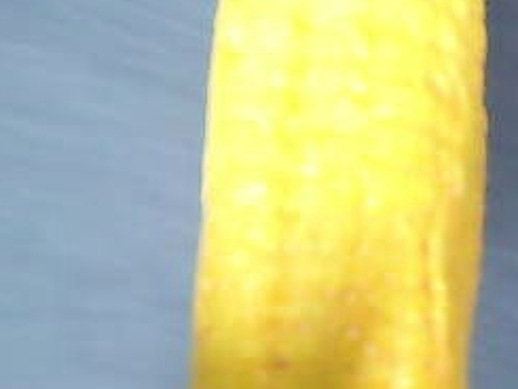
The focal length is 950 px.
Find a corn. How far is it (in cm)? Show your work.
Pixel: (343, 146)
Endpoints: (198, 282), (474, 309)
Span in the image = sqrt((474 - 198)**2 + (309 - 282)**2) = 277 px
Real span ~ 3.1 cm
Depth = focal length * real span / span in the image = 950 * 3.1 / 277 = 10.6 cm
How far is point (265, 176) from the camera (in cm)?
10.2
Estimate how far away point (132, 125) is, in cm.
16.7
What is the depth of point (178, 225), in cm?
16.7
